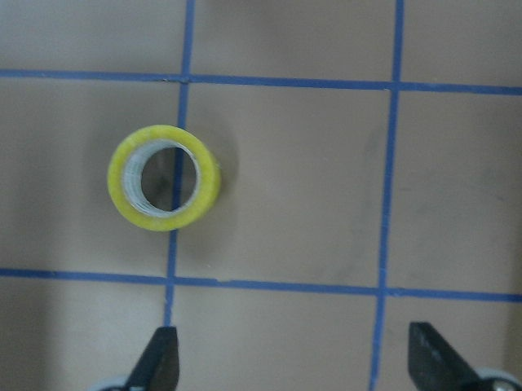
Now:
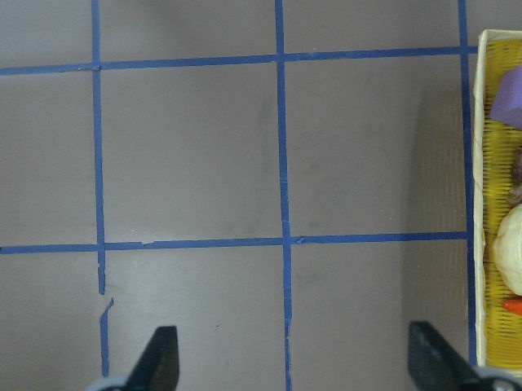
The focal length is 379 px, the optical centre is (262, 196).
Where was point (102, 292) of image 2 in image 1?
hidden
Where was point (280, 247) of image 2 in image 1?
[374, 298]
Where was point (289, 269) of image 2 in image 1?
[381, 323]
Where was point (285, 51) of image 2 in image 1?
[402, 79]
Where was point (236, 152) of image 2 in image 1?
[333, 188]
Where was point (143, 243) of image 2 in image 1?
[219, 281]
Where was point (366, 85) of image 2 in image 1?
[488, 126]
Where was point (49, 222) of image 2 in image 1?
[115, 247]
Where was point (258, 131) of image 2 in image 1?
[361, 166]
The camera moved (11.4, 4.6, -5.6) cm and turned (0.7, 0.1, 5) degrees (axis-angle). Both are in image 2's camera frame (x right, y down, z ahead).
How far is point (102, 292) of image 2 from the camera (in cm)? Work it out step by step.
Match in image 1: hidden, so can't triangulate
Estimated depth ≈ 49.8 cm
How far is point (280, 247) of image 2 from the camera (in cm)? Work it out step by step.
Match in image 1: (374, 298)
Lens distortion: small
Without the rotation = (374, 298) rotated by (-0.7, -0.1, -5) degrees = (382, 293)
Disparity in x = 382 − 280 = 102 px
Pixels from centre = 382 − 262 = 120 px
Depth = (focal length × move right − pixels from centre × move ahead) / disparity = (379 × 11.4 − 120 × (-5.6)) / 102 = (4320.6 − (-672)) / 102 = 4992.6 / 102 = 48.9 cm
